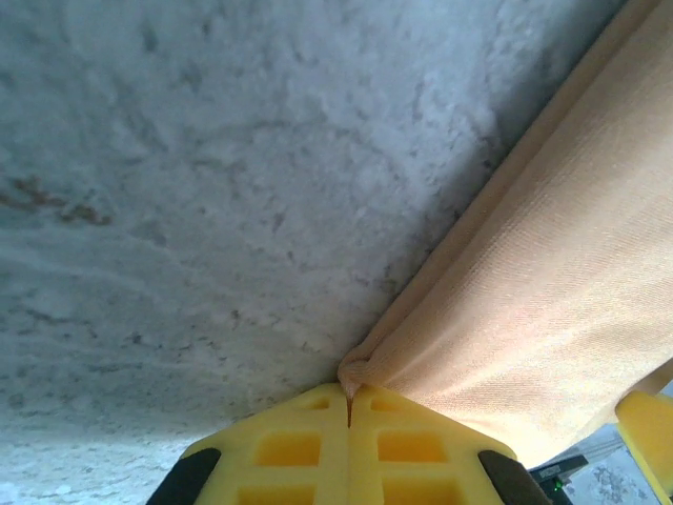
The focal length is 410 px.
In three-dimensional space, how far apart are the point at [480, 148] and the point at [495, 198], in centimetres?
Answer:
0.9 centimetres
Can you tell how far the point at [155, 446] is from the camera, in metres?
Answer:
0.079 metres
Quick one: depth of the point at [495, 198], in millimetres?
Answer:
63 millimetres
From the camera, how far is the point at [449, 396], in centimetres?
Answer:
10.1 centimetres
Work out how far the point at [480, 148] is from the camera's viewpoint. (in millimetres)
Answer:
58 millimetres
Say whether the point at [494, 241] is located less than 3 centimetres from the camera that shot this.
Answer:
no
